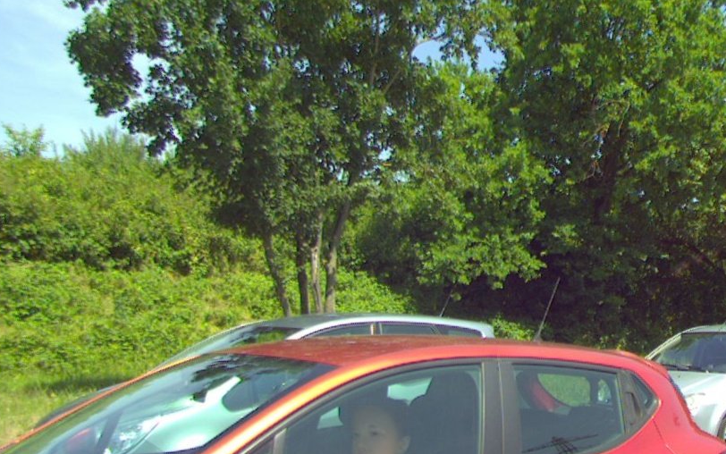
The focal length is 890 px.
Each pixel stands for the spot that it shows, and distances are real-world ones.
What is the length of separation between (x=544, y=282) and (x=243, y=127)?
17.1 metres

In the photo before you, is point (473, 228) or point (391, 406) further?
point (473, 228)

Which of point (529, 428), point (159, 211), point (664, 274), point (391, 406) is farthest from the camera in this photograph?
point (664, 274)

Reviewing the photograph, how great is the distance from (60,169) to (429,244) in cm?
1025

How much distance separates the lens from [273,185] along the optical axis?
12.6m

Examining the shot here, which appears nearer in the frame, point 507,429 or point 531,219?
point 507,429

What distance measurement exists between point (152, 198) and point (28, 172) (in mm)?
3592

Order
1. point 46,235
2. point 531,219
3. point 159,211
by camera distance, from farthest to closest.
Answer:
point 531,219
point 159,211
point 46,235

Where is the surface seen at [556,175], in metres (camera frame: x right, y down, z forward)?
(6.20, -1.58, 28.05)

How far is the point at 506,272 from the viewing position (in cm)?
2901

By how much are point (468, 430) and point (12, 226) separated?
19.2 m

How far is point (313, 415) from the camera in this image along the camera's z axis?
4.02m

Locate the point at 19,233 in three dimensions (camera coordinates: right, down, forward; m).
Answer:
(-7.84, 0.22, 21.79)

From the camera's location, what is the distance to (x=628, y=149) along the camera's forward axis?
27.5m

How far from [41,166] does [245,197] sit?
14096 millimetres

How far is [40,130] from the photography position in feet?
86.3

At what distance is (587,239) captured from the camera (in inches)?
1096

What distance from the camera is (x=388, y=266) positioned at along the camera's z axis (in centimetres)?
2767

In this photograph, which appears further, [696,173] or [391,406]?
[696,173]

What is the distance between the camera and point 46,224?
2179 centimetres

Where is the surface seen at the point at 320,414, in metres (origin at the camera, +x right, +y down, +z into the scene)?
(-0.19, 0.81, 4.00)

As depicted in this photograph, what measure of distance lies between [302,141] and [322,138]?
27.4 inches

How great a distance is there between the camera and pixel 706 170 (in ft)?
82.0
